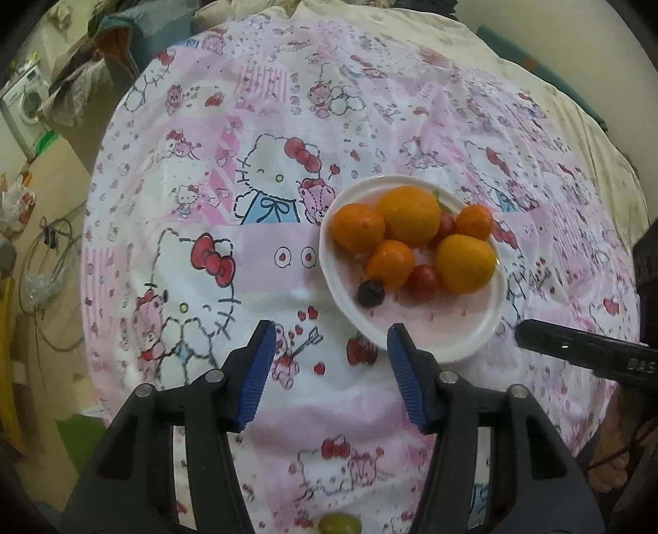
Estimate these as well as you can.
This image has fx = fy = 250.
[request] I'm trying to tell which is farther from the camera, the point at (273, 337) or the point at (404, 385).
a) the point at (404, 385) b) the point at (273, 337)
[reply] b
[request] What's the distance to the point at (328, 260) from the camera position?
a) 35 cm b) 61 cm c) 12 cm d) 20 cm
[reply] d
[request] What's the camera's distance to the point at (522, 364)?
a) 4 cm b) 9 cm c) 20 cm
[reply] c
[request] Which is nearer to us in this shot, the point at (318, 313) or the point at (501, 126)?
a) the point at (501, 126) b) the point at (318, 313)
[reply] b
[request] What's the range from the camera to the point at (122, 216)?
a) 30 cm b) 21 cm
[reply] b
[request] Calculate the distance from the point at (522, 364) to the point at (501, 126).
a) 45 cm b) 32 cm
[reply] a
